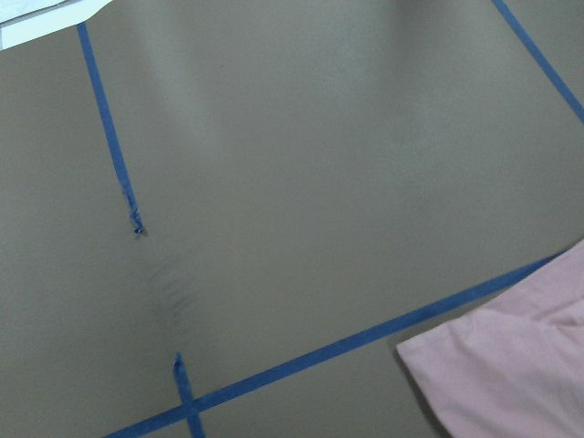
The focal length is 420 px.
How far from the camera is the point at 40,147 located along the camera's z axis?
1.314 ft

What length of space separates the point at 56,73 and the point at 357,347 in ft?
1.287

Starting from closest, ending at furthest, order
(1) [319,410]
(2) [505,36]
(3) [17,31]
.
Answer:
(1) [319,410] < (2) [505,36] < (3) [17,31]

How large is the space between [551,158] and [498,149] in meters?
0.043

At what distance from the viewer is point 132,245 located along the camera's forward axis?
14.19 inches

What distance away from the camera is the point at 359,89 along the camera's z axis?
1.291 feet

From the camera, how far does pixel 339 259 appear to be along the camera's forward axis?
34.3cm

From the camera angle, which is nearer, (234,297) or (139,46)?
(234,297)

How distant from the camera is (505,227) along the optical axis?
1.119 feet

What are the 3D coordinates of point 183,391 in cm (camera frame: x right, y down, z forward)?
(-8.2, 12.8, 32.0)

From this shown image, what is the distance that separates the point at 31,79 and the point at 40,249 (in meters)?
0.185

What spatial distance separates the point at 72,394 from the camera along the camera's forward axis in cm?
32.4

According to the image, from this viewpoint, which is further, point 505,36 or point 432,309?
point 505,36

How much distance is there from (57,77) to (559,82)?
0.481m

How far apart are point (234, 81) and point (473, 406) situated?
0.340m

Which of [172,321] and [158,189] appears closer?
[172,321]

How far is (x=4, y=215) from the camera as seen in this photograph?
37.9 cm

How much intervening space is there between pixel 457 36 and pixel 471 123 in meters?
0.096

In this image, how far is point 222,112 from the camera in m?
0.397

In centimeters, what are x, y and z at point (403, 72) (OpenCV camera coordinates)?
(10.4, -13.9, 39.6)

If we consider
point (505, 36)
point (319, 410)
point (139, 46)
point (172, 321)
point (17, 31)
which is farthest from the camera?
point (17, 31)

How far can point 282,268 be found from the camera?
344 mm

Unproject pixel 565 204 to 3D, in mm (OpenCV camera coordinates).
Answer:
(221, -13, 342)
